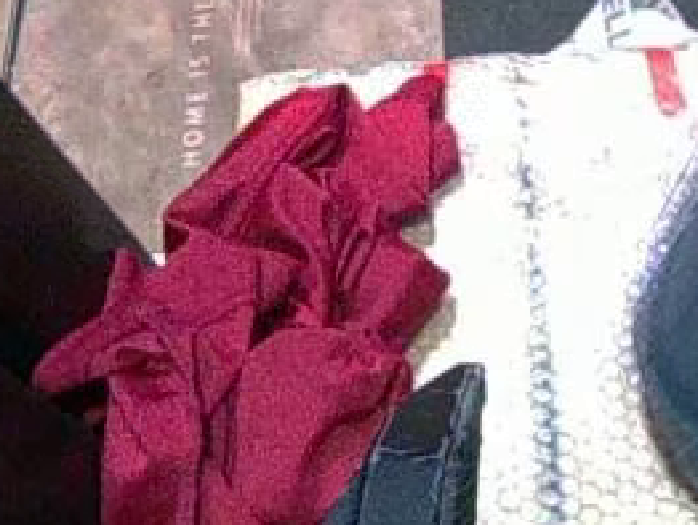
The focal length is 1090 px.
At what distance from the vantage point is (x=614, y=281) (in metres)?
0.527

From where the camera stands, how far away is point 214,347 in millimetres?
462

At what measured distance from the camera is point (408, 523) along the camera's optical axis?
8.3cm

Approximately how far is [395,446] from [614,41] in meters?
0.807

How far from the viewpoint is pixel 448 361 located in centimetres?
52.2

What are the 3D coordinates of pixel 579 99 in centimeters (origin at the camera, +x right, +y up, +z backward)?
(12.5, 8.8, -58.4)

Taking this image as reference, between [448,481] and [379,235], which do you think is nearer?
[448,481]

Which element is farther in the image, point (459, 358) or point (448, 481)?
point (459, 358)

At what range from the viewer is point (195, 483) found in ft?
1.377

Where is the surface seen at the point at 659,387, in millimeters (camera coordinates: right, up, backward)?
(140, -57, -478)

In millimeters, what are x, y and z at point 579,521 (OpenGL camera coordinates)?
(102, -115, -474)

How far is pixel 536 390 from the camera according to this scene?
0.507 meters

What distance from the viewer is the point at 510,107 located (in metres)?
0.590

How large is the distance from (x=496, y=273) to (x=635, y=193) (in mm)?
84

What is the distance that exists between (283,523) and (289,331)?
0.298ft

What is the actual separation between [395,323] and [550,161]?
13.3 cm

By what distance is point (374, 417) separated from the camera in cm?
46.1

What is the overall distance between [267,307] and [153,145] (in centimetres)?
44.8

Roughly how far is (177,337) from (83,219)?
0.087 metres

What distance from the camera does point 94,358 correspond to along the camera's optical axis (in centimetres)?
44.8
